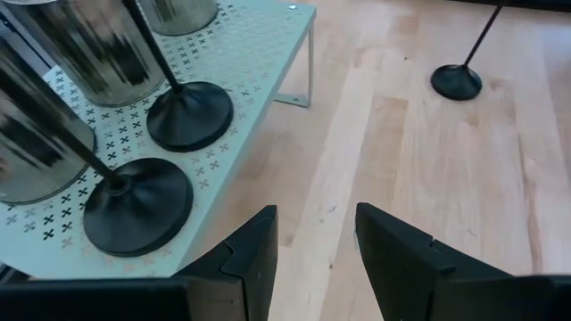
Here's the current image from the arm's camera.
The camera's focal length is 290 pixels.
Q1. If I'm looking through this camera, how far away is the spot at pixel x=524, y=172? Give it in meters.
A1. About 0.343 m

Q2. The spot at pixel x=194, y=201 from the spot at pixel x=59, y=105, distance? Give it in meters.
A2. About 0.113 m

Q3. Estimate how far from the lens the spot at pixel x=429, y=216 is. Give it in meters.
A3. About 0.319 m

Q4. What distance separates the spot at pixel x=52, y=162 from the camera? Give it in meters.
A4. About 0.190 m

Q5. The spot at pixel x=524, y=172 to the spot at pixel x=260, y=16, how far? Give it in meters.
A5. About 0.355 m

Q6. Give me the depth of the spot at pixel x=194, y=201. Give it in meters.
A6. About 0.191 m

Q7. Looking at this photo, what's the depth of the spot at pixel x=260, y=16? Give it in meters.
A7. About 0.300 m

